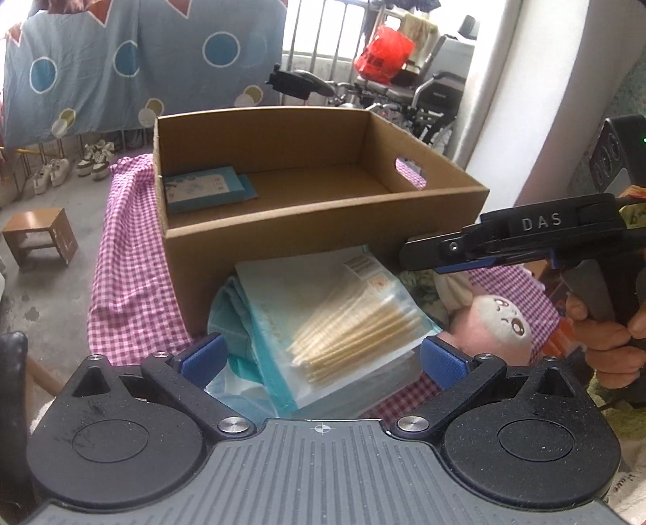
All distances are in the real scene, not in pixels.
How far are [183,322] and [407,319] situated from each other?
0.183 meters

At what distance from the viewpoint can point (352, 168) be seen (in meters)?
0.539

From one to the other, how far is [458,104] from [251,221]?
1.402m

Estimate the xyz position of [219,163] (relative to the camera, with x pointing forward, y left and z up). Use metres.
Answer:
(0.423, 0.159, 0.155)

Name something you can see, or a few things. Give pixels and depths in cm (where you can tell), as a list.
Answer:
- pink checked cloth (133, 282): 27.5 cm
- pink plush toy (496, 322): 23.3 cm
- wheelchair (428, 97): 112.4 cm
- small blue carton (205, 190): 37.6 cm
- small wooden stool (40, 238)
- hanging blue sheet (133, 64): 107.1 cm

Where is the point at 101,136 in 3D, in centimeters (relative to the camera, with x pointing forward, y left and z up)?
(124.8, 125.9, 73.1)

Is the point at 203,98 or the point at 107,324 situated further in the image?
the point at 203,98

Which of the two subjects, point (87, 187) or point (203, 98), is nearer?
point (87, 187)

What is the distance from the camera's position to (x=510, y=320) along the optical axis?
0.234 meters

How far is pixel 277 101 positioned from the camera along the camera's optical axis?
161.9 centimetres

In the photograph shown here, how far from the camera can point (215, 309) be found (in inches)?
8.07

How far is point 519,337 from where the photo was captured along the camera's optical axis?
0.740 feet

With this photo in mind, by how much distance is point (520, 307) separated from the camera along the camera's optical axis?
1.182 ft

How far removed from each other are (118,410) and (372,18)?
2099 mm

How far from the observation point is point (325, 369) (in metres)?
0.172

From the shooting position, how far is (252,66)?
1.395m

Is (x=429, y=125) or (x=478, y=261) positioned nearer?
(x=478, y=261)

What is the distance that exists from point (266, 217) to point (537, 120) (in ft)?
3.418
